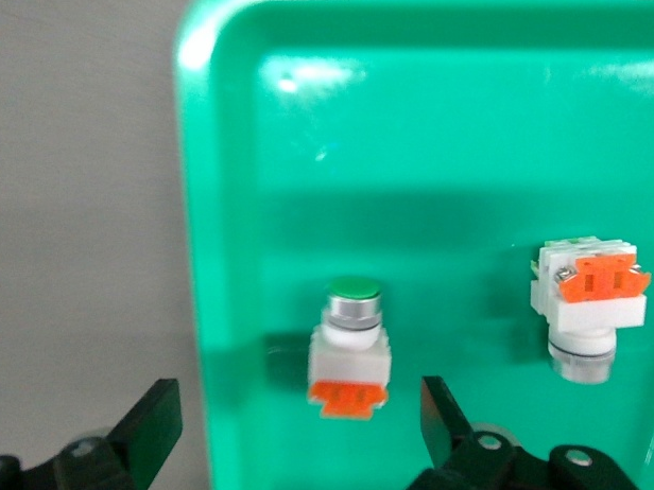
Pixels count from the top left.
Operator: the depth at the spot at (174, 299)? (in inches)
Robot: Estimated at 8.3 inches.
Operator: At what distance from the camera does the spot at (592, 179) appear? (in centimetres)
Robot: Around 18.8 centimetres.
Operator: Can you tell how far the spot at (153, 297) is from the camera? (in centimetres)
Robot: It's about 21.0 centimetres away.
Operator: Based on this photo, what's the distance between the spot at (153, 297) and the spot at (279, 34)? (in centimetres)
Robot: They're about 13.9 centimetres apart.
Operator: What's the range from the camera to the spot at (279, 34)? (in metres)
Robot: Around 0.167 metres.
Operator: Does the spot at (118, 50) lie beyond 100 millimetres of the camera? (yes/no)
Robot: yes
